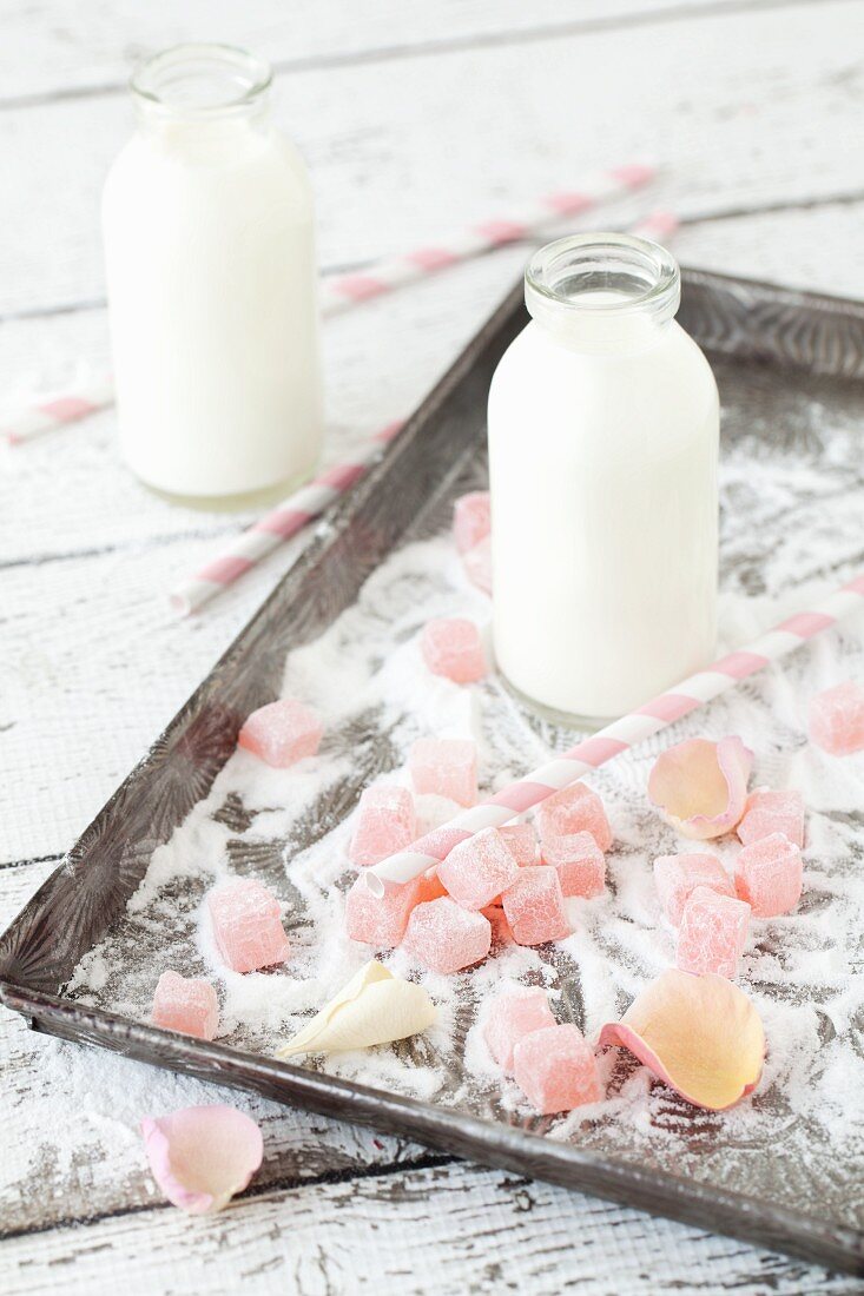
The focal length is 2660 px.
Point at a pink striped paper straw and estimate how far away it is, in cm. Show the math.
Pixel: (312, 500)
Edges: (177, 608), (671, 216)
Apparent span = √((671 − 177)² + (608 − 216)²) = 631 px
Real span ≈ 16.6 cm
Depth = focal length × real span ÷ apparent span = 2660 × 16.6 ÷ 631 = 70.0 cm
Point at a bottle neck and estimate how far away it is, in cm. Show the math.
Pixel: (604, 292)
Edges: (526, 288), (680, 297)
Apparent span = √((680 − 526)² + (297 − 288)²) = 154 px
Real span ≈ 3.5 cm
Depth = focal length × real span ÷ apparent span = 2660 × 3.5 ÷ 154 = 60.5 cm
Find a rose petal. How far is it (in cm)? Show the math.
Pixel: (694, 1037)
Edges: (632, 1003), (760, 1072)
Apparent span = √((760 − 632)² + (1072 − 1003)²) = 145 px
Real span ≈ 3.0 cm
Depth = focal length × real span ÷ apparent span = 2660 × 3.0 ÷ 145 = 55.0 cm
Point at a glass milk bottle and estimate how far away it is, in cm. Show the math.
Pixel: (602, 482)
Edges: (602, 715), (606, 233)
Apparent span = √((606 − 602)² + (715 − 233)²) = 482 px
Real span ≈ 11.0 cm
Depth = focal length × real span ÷ apparent span = 2660 × 11.0 ÷ 482 = 60.7 cm
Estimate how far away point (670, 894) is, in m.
0.58
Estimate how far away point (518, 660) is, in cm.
63.9
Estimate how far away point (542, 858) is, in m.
0.59
